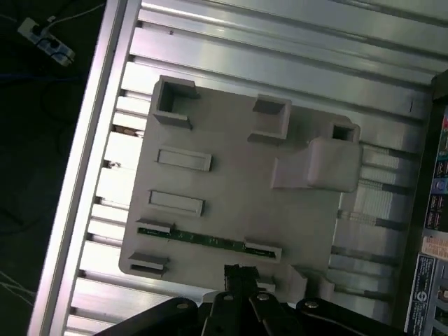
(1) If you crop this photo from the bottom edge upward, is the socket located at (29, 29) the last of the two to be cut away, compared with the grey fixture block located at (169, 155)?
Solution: yes
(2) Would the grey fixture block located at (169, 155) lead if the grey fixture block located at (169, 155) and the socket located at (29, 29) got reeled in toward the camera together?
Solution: yes
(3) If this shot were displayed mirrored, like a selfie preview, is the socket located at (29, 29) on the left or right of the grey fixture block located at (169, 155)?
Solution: right
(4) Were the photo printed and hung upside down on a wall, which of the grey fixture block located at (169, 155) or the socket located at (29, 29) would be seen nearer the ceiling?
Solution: the grey fixture block
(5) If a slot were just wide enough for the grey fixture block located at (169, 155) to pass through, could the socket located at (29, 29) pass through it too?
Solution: no
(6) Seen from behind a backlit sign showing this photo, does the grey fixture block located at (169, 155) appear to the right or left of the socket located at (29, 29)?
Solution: left
